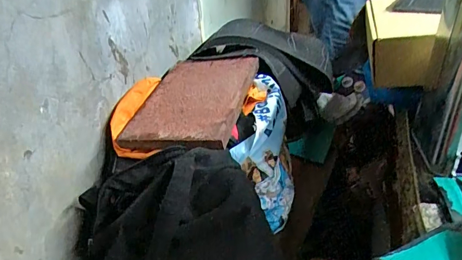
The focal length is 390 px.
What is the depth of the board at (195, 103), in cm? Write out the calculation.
Edge pixels: (118, 143), (258, 59)
Actual size ≈ 29.1 cm
Size in pixels = sqrt((258 - 118)^2 + (143 - 59)^2) = 163 px
Distance from the camera = focal length * actual size / size in pixels = 390 * 29.1 / 163 = 69.6 cm
